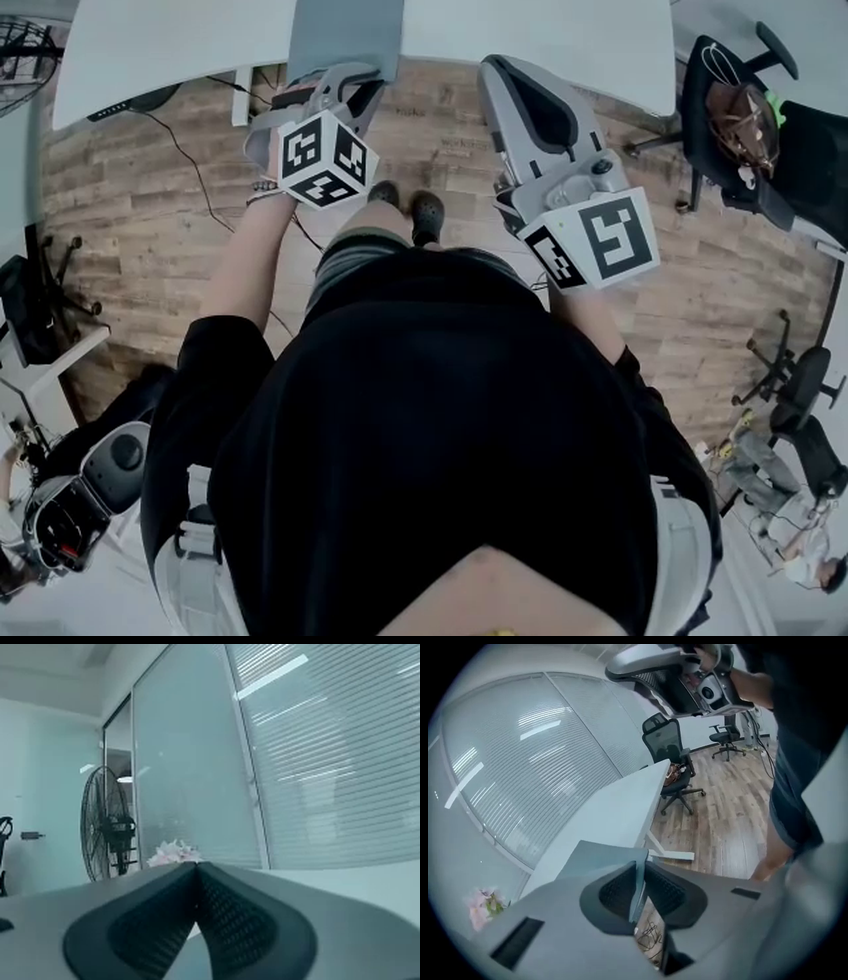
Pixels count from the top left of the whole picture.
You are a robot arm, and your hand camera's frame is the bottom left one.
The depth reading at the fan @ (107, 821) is 1.20 meters.
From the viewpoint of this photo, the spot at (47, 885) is 1.82 meters away.
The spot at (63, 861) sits 1.95 meters from the camera.
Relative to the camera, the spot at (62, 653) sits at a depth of 1.92 meters.
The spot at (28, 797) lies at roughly 1.73 meters from the camera.
